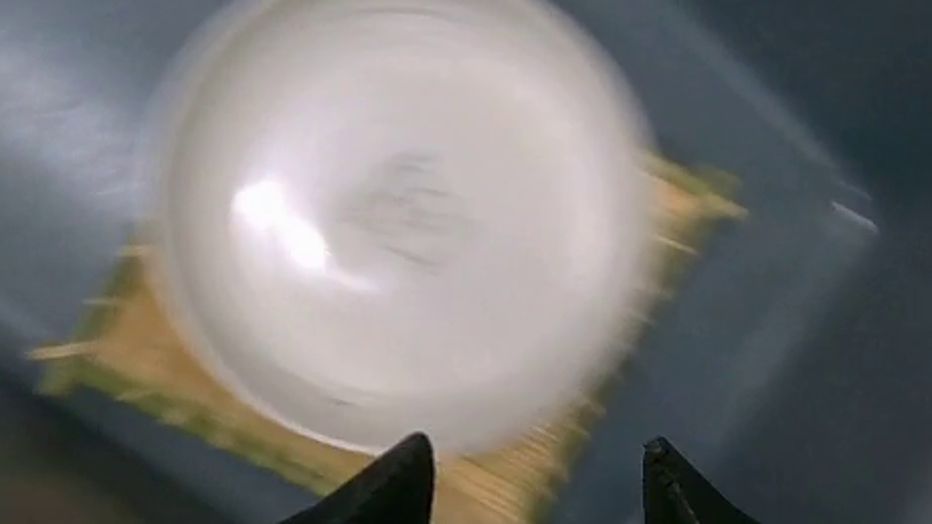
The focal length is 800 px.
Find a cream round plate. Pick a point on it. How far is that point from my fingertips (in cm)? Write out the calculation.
Where the fingertips would meet: pixel (536, 450), depth ~ 14.9 cm
Cream round plate: pixel (395, 170), depth ~ 33.5 cm
Ahead = object depth - fingertip depth = 33.5 - 14.9 = 18.6 cm
Right of the fingertips ~ -6.7 cm
Down from the fingertips ~ -9.4 cm
Distance = sqrt(ahead**2 + right**2 + down**2) = sqrt(18.6**2 + (-6.7)**2 + (-9.4)**2) = 21.9 cm
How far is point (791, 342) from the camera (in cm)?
40.4
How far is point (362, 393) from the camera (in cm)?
33.9
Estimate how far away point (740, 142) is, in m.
0.394
